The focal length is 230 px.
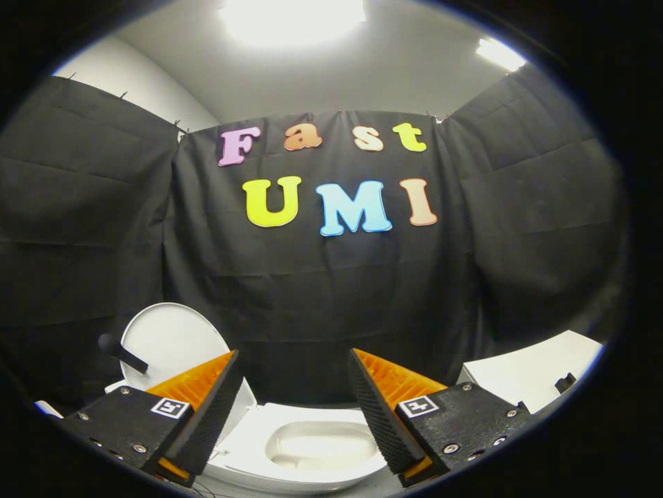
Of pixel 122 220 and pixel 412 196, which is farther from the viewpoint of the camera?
pixel 412 196

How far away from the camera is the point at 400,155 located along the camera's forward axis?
120.6 cm

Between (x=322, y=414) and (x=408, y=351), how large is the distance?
0.74 meters

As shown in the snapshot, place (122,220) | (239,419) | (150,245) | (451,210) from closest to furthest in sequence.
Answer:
(239,419) < (122,220) < (150,245) < (451,210)

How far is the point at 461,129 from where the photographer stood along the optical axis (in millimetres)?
1107

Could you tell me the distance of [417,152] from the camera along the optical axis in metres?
1.22

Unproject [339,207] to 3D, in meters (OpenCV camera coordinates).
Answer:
(0.043, -0.241, 1.124)

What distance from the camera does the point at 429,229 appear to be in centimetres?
113.7

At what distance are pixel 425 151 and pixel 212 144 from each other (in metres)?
1.33

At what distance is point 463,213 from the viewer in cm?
111.4

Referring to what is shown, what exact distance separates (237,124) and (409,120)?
1149 millimetres

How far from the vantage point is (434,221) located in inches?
44.95

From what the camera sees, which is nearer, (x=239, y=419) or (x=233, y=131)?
(x=239, y=419)

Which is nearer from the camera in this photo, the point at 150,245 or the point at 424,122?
the point at 150,245

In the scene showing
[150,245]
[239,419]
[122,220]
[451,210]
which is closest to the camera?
[239,419]

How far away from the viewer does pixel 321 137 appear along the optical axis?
119.9 cm

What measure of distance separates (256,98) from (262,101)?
8.3 cm

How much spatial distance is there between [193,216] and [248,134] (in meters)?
0.67

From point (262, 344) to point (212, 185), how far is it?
1.00 metres

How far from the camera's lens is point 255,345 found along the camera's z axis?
996 mm

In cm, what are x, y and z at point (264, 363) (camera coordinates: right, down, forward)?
(-33.0, 67.6, 98.8)

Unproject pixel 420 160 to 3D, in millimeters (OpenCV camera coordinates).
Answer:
(551, -614, 1205)

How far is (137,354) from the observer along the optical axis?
0.822 feet
